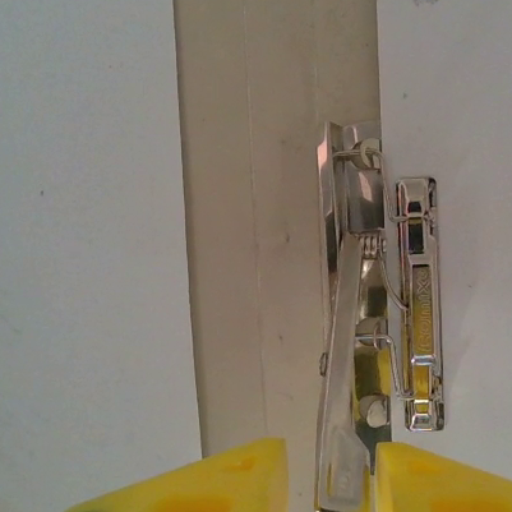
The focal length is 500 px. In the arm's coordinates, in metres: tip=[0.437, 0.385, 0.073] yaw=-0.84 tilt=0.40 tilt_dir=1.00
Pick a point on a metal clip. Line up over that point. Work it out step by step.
Metal clip: at (374, 294)
Going straight down, the gripper lands at: (352, 392)
Error right in the image ≈ 0.006 m
Error up in the image ≈ 0.028 m
Image right, in the arm's axes = (cos(yaw), sin(yaw)) = (cos(-0.84), sin(-0.84)) = (0.667, -0.745)
Image up, in the arm's axes = (-sin(yaw), cos(yaw)) = (0.745, 0.667)
Move = error right × image right + error up × image up = 0.006 × (0.667, -0.745) + 0.028 × (0.745, 0.667) = (0.025, 0.014) m
Target = tip + move = (0.437, 0.385) + (0.025, 0.014) = (0.462, 0.399) m
Length of the move = √(0.025² + 0.014²) = 0.029 m
Lined up already (within 0.02 m)? 0.029 ≥ 0.02, so no
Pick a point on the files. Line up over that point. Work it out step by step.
Files: at (50, 216)
Going straight down, the gripper lands at: (352, 392)
Error right in the image ≈ -0.091 m
Error up in the image ≈ 0.050 m
Image right, in the arm's axes = (cos(yaw), sin(yaw)) = (cos(-0.84), sin(-0.84)) = (0.667, -0.745)
Image up, in the arm's axes = (-sin(yaw), cos(yaw)) = (0.745, 0.667)
Move = error right × image right + error up × image up = -0.091 × (0.667, -0.745) + 0.050 × (0.745, 0.667) = (-0.023, 0.101) m
Target = tip + move = (0.437, 0.385) + (-0.023, 0.101) = (0.414, 0.486) m
Length of the move = √((-0.023)² + 0.101²) = 0.104 m
Lined up already (within 0.02 m)? 0.104 ≥ 0.02, so no
